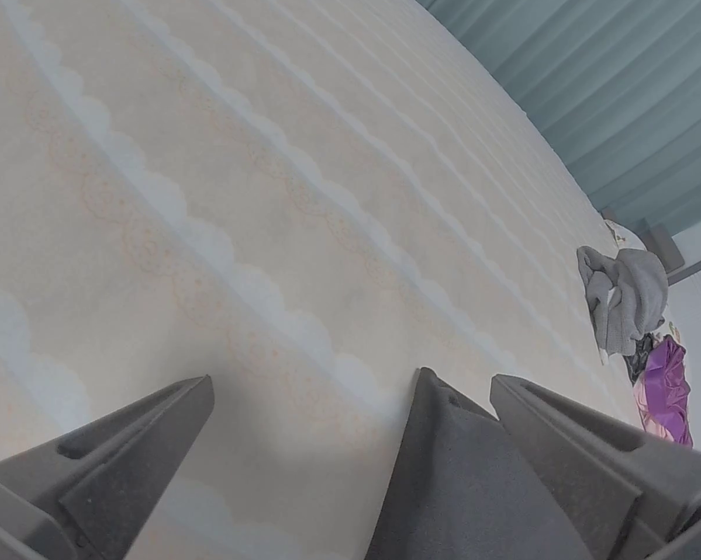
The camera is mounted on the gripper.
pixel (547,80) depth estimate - 99.2 cm.
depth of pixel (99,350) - 8.2 cm.
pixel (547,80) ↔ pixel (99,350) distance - 157.6 cm.
